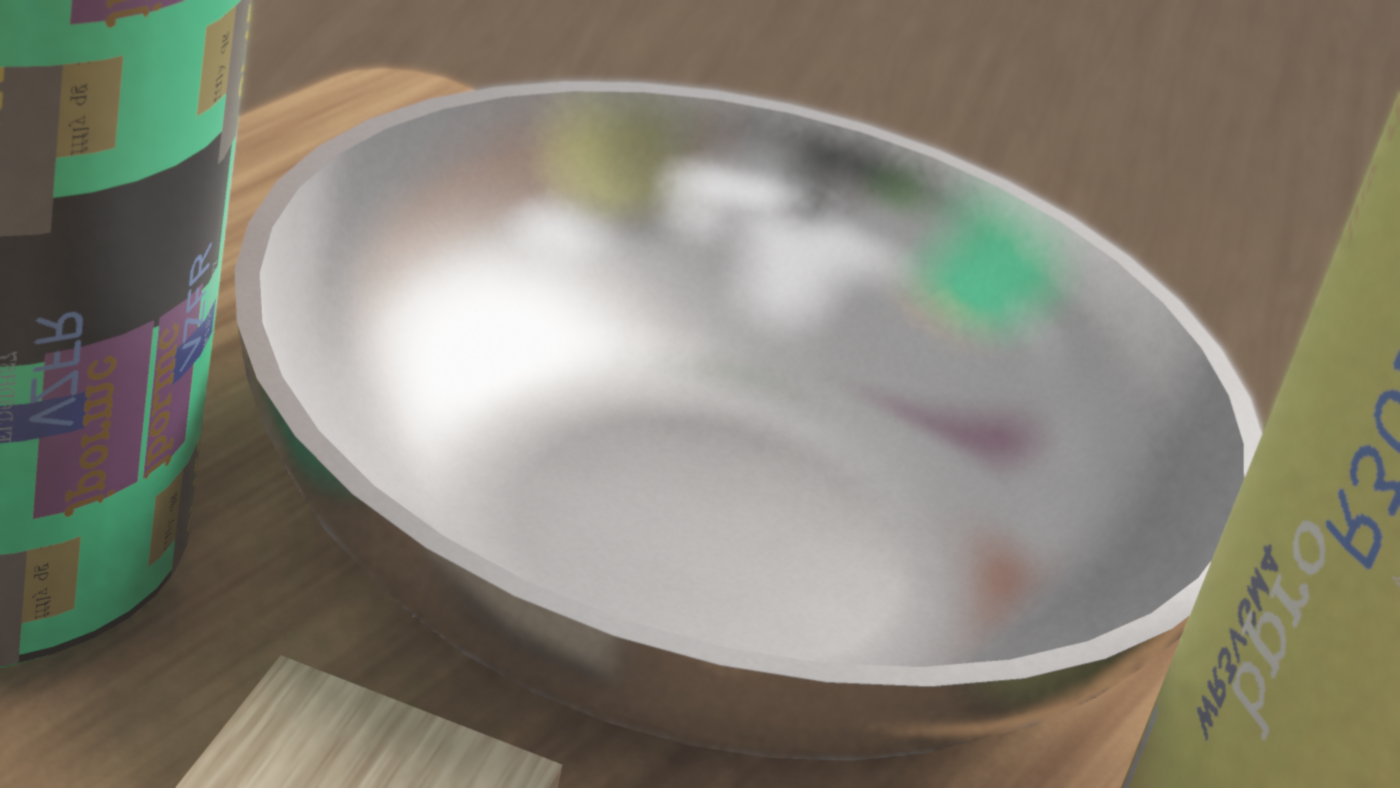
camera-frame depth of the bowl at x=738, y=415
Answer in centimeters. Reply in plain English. That's 36.0cm.
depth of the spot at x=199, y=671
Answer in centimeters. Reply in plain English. That's 30.0cm.
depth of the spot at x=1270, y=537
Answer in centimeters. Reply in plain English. That's 25.0cm.
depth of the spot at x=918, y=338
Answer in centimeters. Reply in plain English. That's 36.8cm.
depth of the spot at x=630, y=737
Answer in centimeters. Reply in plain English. That's 30.6cm.
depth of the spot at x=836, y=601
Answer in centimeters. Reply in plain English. That's 33.0cm.
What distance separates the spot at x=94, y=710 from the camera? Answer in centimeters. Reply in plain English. It's 29.1cm away.
